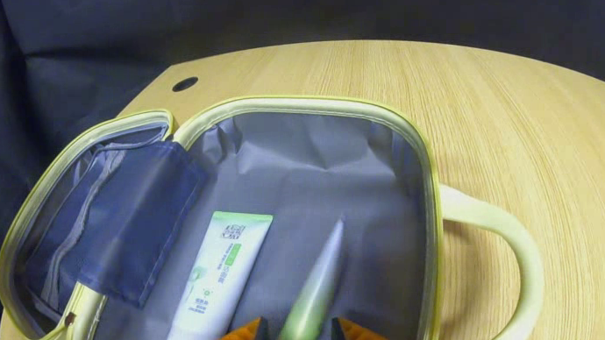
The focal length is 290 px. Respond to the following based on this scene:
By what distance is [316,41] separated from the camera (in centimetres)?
48.3

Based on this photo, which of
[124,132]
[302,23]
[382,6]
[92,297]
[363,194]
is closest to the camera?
[92,297]

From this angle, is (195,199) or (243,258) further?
(195,199)

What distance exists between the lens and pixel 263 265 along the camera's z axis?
0.684ft

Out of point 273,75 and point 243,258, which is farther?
point 273,75

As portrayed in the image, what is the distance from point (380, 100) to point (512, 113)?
18.1 centimetres

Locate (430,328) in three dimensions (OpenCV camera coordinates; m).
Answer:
(0.066, 0.087, 0.108)

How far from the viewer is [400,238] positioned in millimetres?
201

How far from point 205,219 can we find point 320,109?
149 millimetres

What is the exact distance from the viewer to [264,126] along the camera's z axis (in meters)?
0.264

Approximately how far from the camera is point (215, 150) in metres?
0.272

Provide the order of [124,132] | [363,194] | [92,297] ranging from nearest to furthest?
[92,297], [363,194], [124,132]

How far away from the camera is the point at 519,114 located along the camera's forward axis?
27.8 centimetres

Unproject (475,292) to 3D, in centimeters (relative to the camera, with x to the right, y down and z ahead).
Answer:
(13.3, 9.9, 16.2)

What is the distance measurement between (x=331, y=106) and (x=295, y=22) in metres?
0.324

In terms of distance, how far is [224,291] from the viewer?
0.188 m

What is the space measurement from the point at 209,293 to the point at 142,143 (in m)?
0.219

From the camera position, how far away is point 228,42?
0.494 m

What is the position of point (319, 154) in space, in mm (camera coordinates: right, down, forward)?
(16, -16, 262)

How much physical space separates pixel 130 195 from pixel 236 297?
0.414 feet

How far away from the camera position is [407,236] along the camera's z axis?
0.660 feet

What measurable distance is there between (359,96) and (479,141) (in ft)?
0.529

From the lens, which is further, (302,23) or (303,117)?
(302,23)
